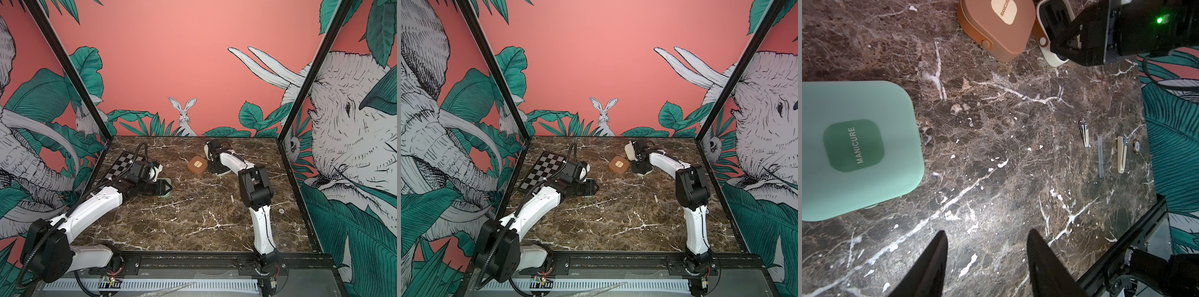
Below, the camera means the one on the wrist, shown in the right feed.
the nail clipper located at (x=1084, y=133) distance to camera (cm) ... 37.4
camera-to-desk located at (x=1009, y=180) distance (cm) ... 26.1
the spot at (x=991, y=87) vs the file located at (x=1100, y=156) farther ... file located at (x=1100, y=156)
the green case located at (x=840, y=149) camera range (cm) ... 13.0
camera-to-spot at (x=850, y=228) distance (cm) ... 15.2
depth reading for the spot at (x=839, y=208) (cm) ... 12.8
distance camera to the spot at (x=891, y=75) (cm) ... 17.5
